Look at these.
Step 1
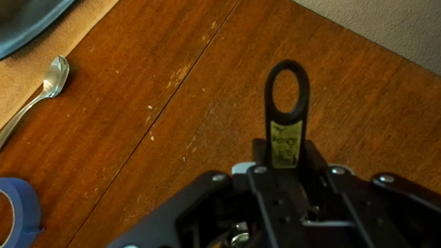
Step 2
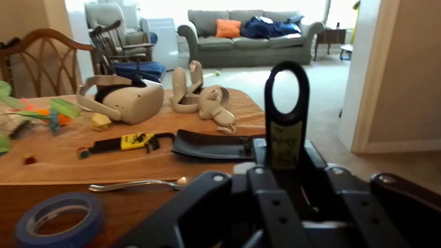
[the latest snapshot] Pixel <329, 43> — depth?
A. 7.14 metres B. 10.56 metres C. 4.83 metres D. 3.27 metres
C. 4.83 metres
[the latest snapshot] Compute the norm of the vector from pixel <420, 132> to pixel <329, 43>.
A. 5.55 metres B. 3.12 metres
B. 3.12 metres
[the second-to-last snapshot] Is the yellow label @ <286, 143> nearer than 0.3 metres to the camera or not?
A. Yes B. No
A. Yes
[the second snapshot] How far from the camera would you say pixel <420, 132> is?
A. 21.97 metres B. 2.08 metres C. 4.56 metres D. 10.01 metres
B. 2.08 metres
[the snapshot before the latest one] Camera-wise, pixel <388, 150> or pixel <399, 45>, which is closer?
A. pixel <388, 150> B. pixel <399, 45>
A. pixel <388, 150>
